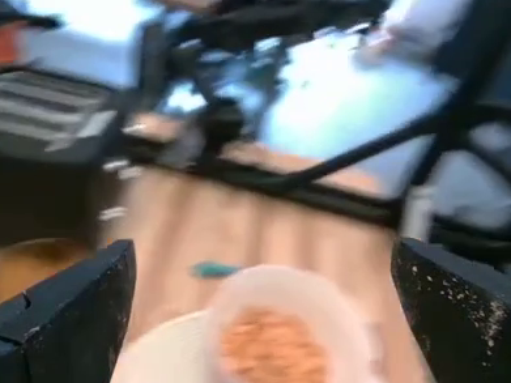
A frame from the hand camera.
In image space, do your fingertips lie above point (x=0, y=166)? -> No
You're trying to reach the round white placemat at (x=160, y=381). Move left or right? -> Left
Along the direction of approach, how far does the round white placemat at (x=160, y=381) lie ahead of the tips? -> 274 millimeters
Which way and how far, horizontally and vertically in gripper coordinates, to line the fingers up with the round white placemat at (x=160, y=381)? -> 86 millimeters to the left and 315 millimeters down
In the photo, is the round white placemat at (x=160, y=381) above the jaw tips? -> No
